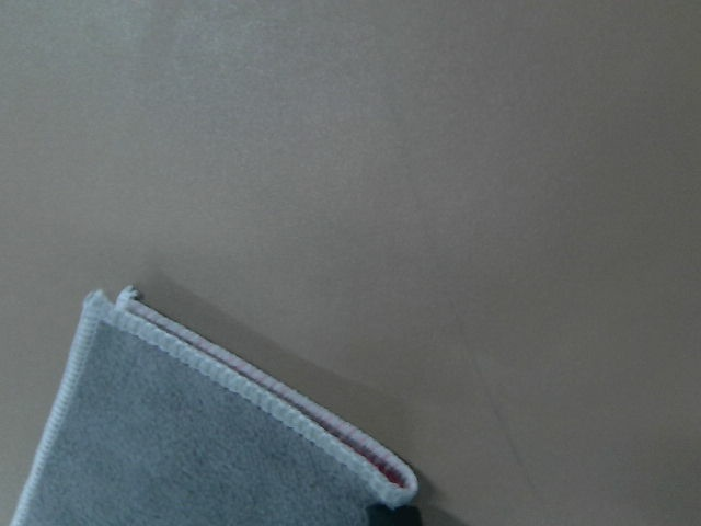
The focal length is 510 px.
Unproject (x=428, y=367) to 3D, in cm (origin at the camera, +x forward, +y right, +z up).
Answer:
(16.0, 2.5, -3.4)

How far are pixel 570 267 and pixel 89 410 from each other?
174mm

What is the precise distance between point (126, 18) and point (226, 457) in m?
0.156

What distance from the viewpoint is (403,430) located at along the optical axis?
164mm

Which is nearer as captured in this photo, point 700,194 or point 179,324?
point 700,194

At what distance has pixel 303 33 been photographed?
16.1cm

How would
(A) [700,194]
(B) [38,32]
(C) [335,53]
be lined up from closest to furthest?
(A) [700,194]
(C) [335,53]
(B) [38,32]

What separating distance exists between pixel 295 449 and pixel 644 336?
0.113 metres

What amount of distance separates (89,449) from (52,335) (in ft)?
0.150

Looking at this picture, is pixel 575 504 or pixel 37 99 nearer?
pixel 575 504

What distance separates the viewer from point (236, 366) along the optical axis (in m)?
0.174

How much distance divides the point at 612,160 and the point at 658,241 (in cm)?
2.6

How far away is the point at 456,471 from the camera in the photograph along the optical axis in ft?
0.528

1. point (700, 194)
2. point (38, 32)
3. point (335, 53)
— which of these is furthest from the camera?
point (38, 32)

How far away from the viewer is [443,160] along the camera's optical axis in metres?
0.154

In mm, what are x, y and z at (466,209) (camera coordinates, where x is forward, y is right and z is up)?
(154, 35, 16)

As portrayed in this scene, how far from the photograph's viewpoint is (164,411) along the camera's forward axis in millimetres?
179

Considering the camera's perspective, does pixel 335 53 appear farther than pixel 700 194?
Yes

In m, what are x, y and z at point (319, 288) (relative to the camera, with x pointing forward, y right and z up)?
(0.167, -0.010, -0.009)

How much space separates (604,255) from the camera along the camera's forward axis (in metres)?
0.146

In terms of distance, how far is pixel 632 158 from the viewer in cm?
14.2

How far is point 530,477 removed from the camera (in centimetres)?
15.6

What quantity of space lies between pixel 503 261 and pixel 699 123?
0.064 metres
